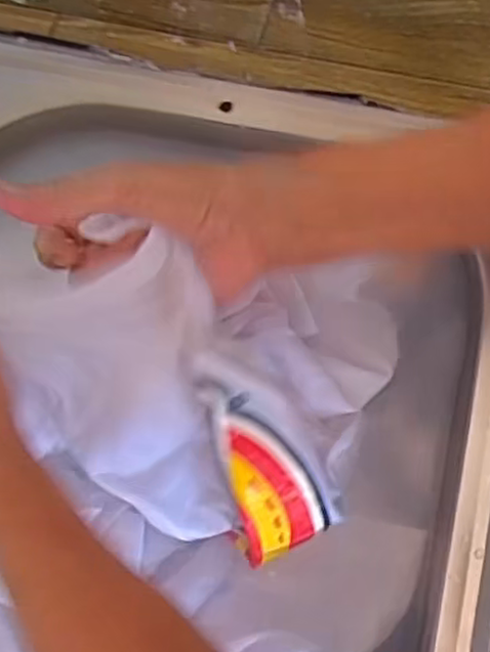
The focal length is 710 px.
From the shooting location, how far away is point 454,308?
0.42m

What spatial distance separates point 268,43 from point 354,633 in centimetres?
36.5

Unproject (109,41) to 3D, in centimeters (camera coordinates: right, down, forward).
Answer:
(-8.8, -18.9, 48.3)

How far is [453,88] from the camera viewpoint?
0.45 meters

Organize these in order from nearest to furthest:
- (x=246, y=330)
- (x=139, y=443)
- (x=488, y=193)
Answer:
(x=488, y=193) < (x=139, y=443) < (x=246, y=330)

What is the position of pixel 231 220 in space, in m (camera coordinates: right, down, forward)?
(-0.006, -0.050, 0.342)

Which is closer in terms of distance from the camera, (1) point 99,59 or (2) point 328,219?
(2) point 328,219

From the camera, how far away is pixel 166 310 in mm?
358

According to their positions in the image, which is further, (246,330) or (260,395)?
(246,330)

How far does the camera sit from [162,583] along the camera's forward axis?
0.39 metres

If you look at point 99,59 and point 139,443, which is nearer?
point 139,443

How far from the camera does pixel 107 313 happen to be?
35.6cm

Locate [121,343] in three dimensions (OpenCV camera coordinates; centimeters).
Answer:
(-6.0, 0.9, 36.1)

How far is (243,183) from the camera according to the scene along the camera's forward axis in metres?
0.34

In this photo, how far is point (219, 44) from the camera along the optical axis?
1.554 feet

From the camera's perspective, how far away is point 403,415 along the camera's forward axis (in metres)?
0.42

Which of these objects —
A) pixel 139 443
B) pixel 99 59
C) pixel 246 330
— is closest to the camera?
pixel 139 443

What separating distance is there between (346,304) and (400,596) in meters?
0.17

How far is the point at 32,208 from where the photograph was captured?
0.33 m

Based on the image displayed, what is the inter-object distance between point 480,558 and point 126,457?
0.611ft

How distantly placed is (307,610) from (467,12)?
39.0cm

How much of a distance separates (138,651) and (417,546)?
0.614 feet

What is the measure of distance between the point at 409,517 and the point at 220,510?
0.348 feet
